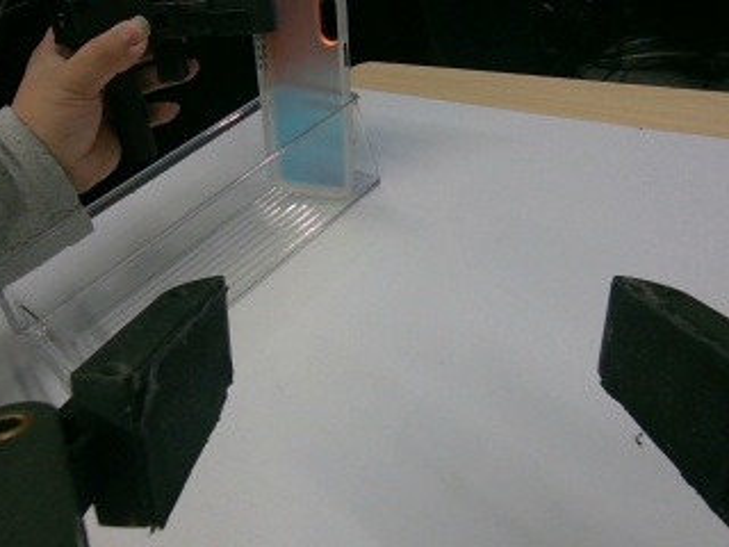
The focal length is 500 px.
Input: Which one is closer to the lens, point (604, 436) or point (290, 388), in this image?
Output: Point (604, 436) is nearer the lens.
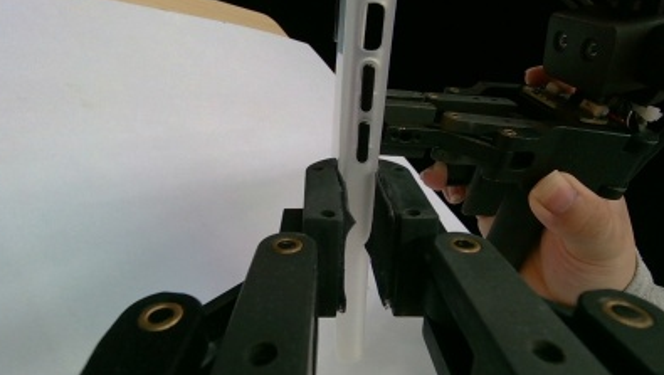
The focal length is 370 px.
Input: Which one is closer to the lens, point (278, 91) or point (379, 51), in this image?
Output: Point (379, 51) is nearer the lens.
